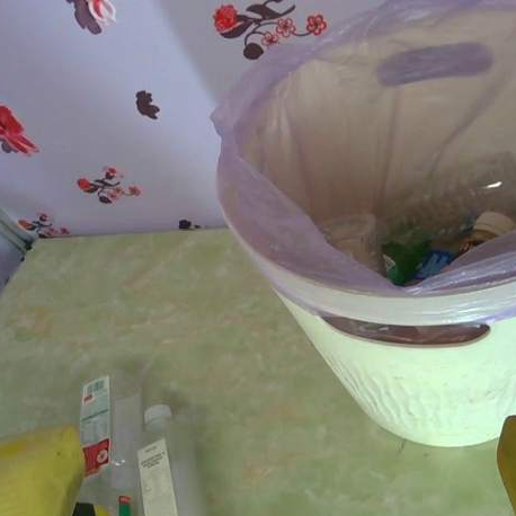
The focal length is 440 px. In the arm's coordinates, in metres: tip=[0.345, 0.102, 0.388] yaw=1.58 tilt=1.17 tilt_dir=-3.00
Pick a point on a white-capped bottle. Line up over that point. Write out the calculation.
White-capped bottle: pixel (171, 496)
Spot straight below the gripper: below the picture
Error right in the picture ≈ -0.221 m
Error up in the picture ≈ 0.081 m
Picture right, in the arm's axes = (cos(yaw), sin(yaw)) = (cos(1.58), sin(1.58)) = (-0.009, 1.000)
Picture up, in the arm's axes = (-sin(yaw), cos(yaw)) = (-1.000, -0.009)
Move = error right × picture right + error up × picture up = -0.221 × (-0.009, 1.000) + 0.081 × (-1.000, -0.009) = (-0.079, -0.222) m
Goal = tip + move = (0.345, 0.102) + (-0.079, -0.222) = (0.266, -0.120) m
Distance to move = √((-0.079)² + (-0.222)²) = 0.236 m
Lined up before the move (within 0.02 m)? 0.236 ≥ 0.02, so no
